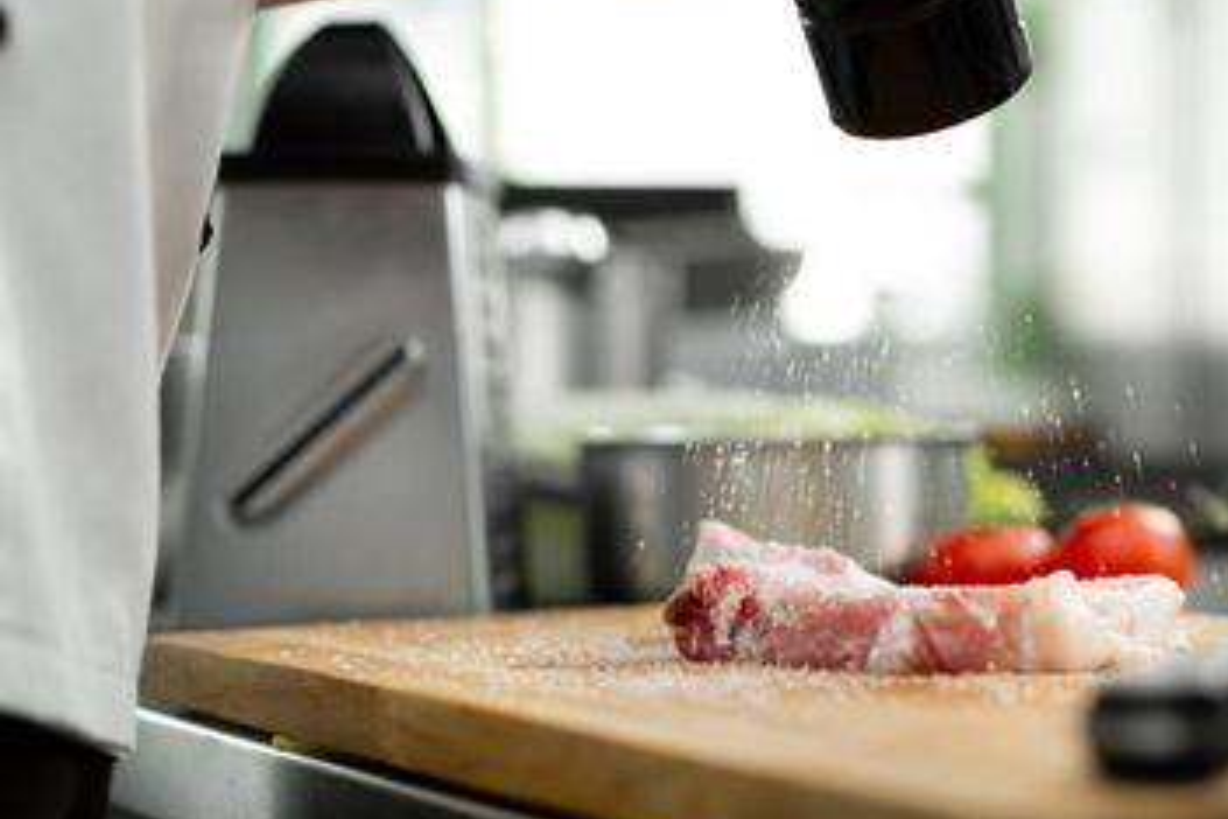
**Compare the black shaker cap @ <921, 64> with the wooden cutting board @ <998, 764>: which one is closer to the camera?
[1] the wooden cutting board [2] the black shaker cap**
[1]

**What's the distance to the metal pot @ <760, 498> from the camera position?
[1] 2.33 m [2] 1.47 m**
[2]

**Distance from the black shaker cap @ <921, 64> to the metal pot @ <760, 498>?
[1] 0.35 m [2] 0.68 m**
[1]

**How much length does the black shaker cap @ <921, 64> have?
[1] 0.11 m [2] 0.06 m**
[2]

